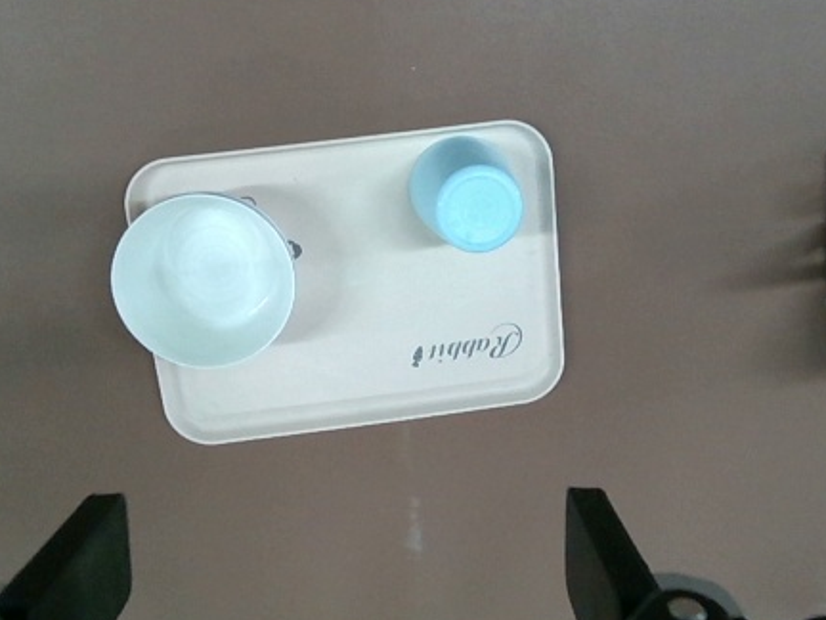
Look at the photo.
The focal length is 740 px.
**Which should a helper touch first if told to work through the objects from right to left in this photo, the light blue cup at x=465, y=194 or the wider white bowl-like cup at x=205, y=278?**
the light blue cup

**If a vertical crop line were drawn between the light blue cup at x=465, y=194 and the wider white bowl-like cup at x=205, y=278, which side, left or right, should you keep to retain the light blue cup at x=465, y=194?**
right

